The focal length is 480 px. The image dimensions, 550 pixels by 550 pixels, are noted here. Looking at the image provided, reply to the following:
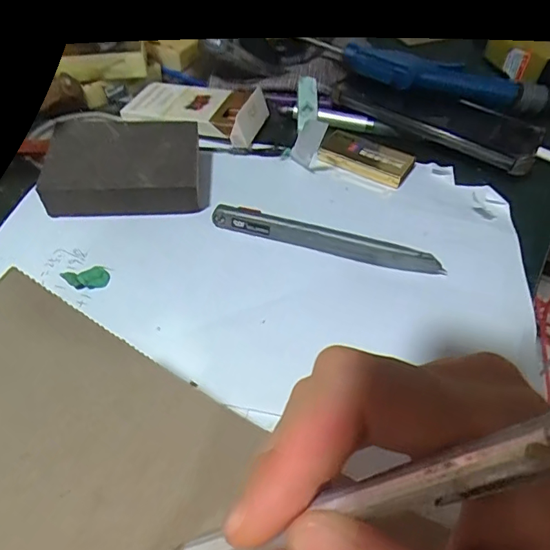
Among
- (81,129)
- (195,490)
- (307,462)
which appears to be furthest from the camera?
(81,129)

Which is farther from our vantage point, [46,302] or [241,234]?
[241,234]

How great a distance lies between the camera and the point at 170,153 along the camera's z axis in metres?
0.319

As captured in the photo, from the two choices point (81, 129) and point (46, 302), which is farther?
point (81, 129)

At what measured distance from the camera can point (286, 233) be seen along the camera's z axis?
30.2 cm

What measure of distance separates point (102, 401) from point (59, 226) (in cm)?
19.3

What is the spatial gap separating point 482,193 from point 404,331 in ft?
0.457

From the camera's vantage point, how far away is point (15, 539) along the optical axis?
120 mm

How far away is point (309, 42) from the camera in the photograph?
1.469ft

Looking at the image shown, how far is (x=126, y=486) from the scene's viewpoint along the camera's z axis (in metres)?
0.143

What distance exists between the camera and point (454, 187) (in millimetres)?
354

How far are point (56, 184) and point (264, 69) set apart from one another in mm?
204

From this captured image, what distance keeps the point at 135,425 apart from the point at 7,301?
54 millimetres

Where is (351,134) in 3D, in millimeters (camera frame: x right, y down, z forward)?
(62, -114, 389)

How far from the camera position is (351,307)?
277 mm

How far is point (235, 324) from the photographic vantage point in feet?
0.864

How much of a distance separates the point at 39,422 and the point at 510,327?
23.8cm

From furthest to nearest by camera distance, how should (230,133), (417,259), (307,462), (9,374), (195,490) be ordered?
(230,133) > (417,259) > (195,490) > (9,374) > (307,462)

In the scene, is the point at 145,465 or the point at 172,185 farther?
the point at 172,185

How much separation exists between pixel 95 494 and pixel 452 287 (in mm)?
224

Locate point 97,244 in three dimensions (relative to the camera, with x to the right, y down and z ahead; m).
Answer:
(-0.111, -0.019, 0.298)

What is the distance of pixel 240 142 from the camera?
0.373 metres

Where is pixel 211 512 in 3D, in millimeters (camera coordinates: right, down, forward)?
(-21, 77, 155)
